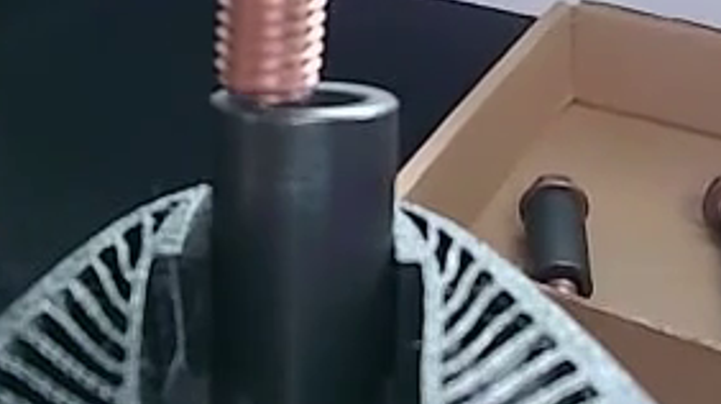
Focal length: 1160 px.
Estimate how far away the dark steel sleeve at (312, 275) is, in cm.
12.3
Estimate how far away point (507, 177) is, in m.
0.38
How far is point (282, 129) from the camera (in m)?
0.12
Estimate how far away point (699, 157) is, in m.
0.39
